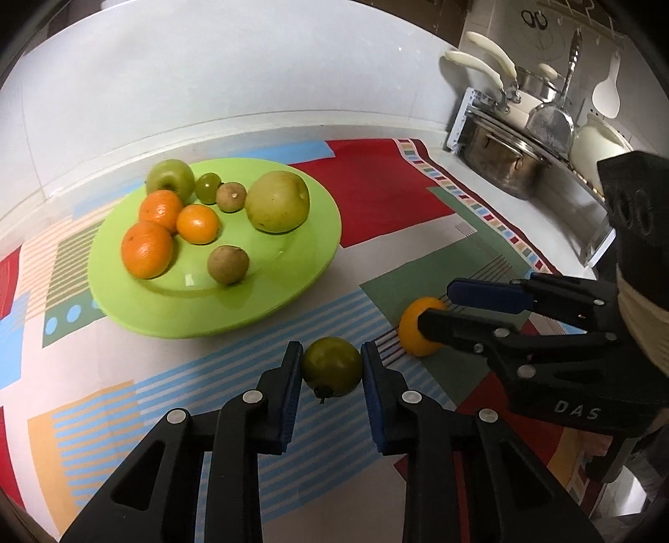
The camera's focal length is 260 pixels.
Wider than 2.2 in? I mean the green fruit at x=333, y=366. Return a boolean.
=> false
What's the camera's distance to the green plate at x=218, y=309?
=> I'd estimate 139 mm.
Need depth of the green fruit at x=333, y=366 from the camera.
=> It's roughly 103 mm from the lens.
